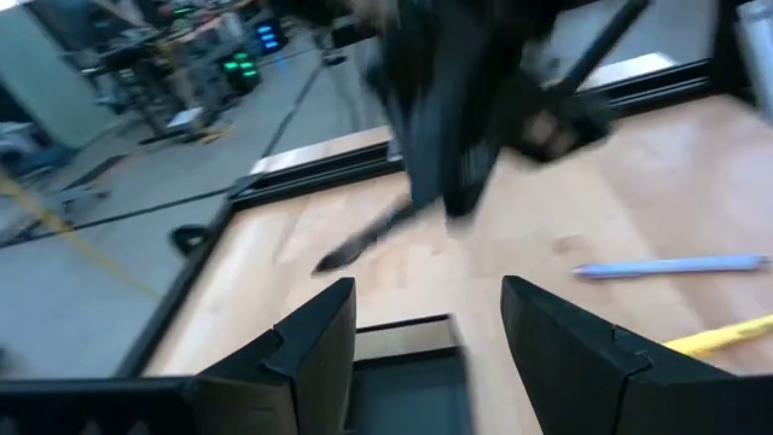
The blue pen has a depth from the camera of 0.313 meters.
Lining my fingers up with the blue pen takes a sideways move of 0.264 meters to the right.
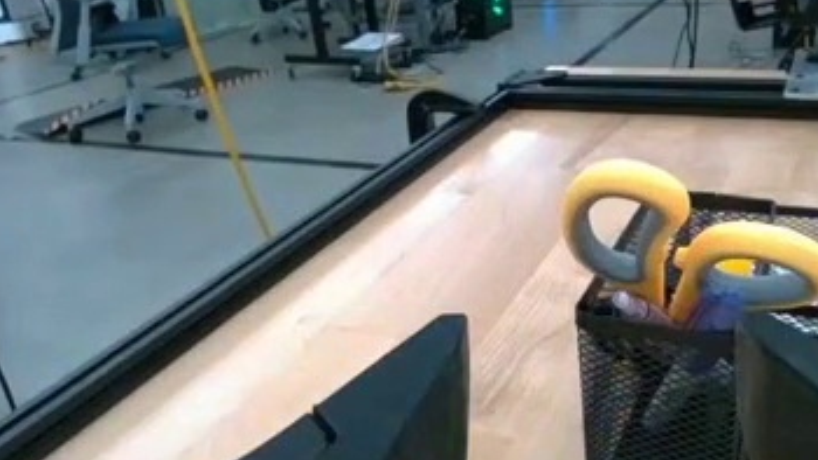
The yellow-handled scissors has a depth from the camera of 0.200 meters.
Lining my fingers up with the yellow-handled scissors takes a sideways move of 0.013 meters to the right.
